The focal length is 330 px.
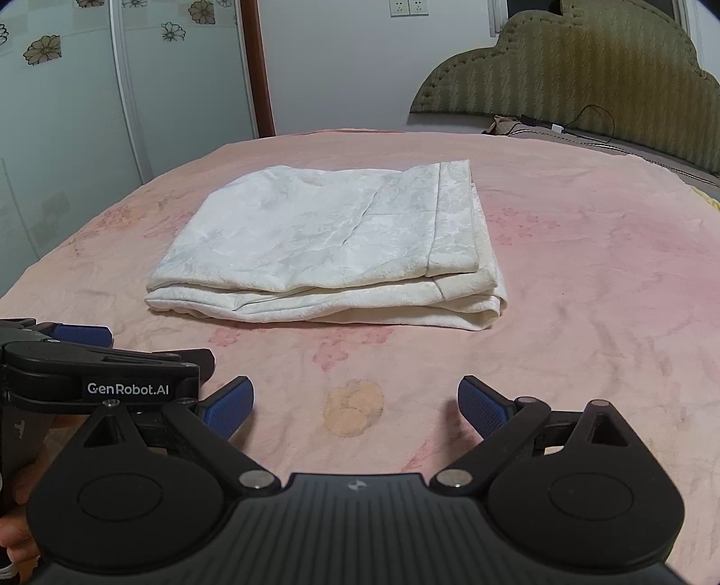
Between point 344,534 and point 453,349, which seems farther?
point 453,349

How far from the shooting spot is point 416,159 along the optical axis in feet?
1.754

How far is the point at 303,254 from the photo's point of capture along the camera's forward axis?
26.8 cm

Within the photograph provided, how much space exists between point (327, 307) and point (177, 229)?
306mm

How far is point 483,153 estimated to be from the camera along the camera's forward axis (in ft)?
1.879

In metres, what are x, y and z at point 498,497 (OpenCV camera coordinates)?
(0.025, 0.035, 0.050)

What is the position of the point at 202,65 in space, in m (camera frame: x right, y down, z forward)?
(-0.748, -1.127, 1.140)

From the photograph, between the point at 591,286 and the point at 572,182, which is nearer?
the point at 591,286

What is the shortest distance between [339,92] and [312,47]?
0.306 metres

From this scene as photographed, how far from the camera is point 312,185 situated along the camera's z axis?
364 millimetres

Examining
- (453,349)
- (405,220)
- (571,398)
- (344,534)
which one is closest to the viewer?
(344,534)

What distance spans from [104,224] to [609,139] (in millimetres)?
1814

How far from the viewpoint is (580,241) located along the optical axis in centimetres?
29.6

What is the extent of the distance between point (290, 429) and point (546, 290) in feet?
0.703

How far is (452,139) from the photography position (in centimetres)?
66.6

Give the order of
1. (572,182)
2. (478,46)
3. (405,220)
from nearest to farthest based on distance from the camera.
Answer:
(405,220) < (572,182) < (478,46)

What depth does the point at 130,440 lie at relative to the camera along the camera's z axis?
2.47 inches

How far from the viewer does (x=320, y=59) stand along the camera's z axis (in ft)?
4.530

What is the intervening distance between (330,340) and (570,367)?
0.512 feet

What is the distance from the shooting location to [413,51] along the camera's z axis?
1228mm

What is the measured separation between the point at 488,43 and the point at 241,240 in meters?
1.535

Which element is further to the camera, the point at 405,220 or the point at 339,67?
the point at 339,67

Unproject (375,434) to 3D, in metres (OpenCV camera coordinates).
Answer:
(0.007, 0.066, 0.161)
